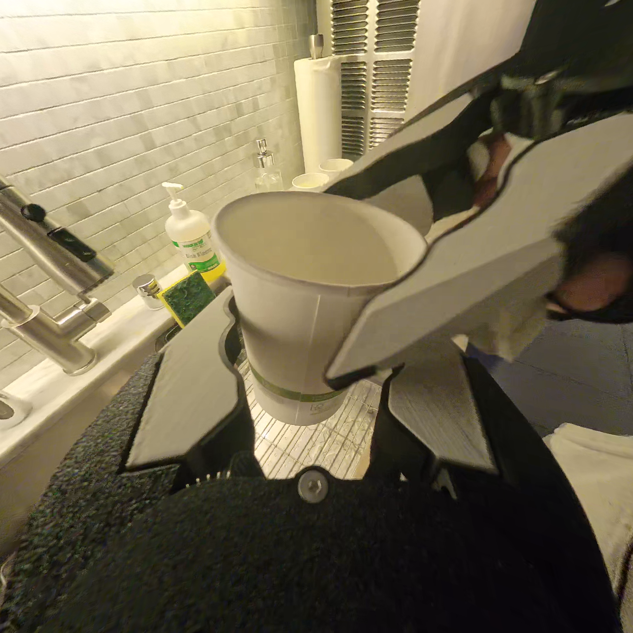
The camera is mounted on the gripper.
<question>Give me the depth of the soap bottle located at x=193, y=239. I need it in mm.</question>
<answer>Roughly 506 mm</answer>
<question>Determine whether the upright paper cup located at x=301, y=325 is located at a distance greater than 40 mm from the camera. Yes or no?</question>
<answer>Yes</answer>
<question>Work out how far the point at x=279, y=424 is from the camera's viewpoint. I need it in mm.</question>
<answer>Roughly 534 mm</answer>
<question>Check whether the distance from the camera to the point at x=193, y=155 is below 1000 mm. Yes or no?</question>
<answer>Yes</answer>
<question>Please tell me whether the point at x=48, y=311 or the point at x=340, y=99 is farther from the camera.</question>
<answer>The point at x=340, y=99</answer>
